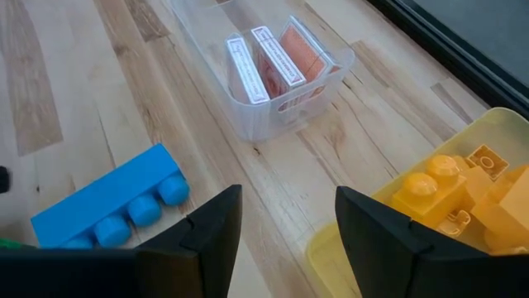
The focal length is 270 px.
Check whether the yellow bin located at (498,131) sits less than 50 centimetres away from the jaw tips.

yes

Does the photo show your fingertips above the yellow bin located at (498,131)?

no

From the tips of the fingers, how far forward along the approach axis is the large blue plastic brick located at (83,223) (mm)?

102 millimetres

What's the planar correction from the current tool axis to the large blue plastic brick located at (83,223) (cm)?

17.0 centimetres to the left and 8.6 centimetres down

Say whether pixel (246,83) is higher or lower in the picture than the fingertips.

higher

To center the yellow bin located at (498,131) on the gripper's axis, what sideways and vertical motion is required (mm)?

232 millimetres to the right and 22 millimetres down

